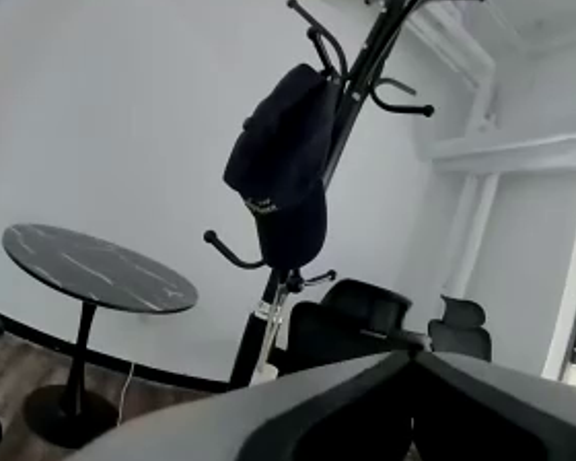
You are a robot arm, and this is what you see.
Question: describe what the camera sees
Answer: A tilted view of a white-walled room with a dark cap hanging on a black coat rack, a round dark marble-look table on the left, black office chairs behind, and the gripper at the bottom edge.

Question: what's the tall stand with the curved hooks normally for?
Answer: hanging coats and hats

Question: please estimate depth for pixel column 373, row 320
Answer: 3.3 feet

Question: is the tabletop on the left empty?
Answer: yes, nothing on it

